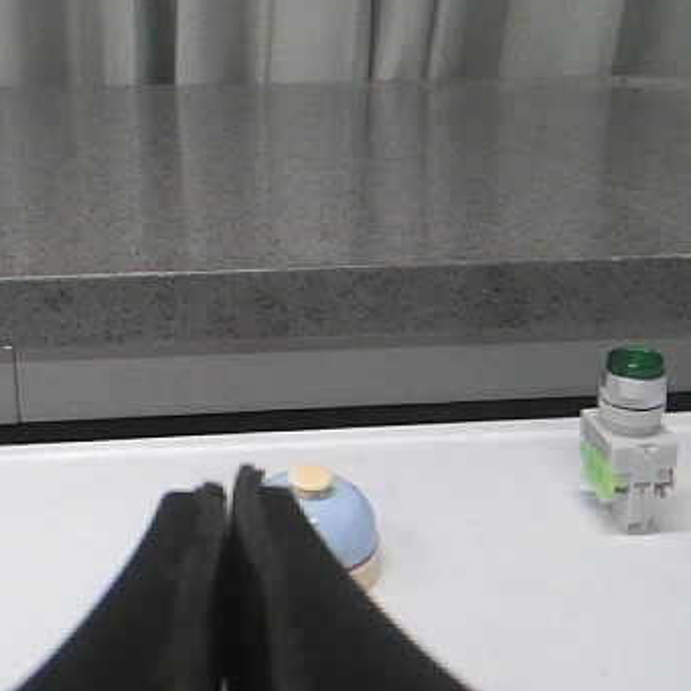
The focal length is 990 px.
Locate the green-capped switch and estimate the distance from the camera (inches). (631,463), 17.6in
